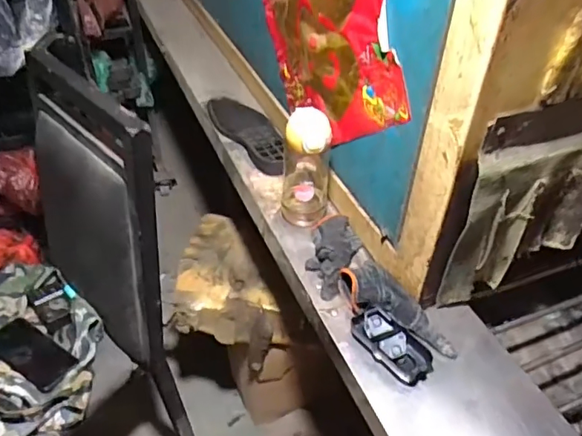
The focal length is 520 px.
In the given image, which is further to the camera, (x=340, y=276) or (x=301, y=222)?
(x=301, y=222)

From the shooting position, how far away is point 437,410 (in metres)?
0.63

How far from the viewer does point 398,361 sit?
668 millimetres

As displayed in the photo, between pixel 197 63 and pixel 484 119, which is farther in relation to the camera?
pixel 197 63

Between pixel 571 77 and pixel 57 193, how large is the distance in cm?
84.6

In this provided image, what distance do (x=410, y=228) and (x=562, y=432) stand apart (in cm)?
29.9

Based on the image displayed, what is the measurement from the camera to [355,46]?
2.281 ft

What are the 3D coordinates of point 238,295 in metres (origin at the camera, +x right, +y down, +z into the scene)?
(-0.109, 0.161, 1.074)

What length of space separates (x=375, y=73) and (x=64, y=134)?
523 mm

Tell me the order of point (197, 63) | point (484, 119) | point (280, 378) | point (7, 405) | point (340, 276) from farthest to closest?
point (197, 63) → point (280, 378) → point (7, 405) → point (340, 276) → point (484, 119)

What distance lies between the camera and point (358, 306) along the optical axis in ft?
2.34

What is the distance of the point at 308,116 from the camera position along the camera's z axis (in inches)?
30.03

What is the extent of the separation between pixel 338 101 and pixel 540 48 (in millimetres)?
338

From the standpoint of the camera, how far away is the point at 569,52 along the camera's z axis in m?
0.50

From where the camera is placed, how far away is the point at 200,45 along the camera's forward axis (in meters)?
1.43

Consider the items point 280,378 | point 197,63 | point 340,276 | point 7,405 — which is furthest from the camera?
point 197,63

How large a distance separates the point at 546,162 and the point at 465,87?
170mm

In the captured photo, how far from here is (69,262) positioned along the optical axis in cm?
102.4

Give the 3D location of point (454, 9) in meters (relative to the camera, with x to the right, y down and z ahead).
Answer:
(0.159, -0.203, 0.502)

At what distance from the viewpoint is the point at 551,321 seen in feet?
2.90

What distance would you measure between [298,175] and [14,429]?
1.982 ft

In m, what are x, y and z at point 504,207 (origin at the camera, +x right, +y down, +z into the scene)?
(0.256, -0.013, 0.619)

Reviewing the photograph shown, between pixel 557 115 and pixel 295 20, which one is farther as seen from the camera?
pixel 295 20
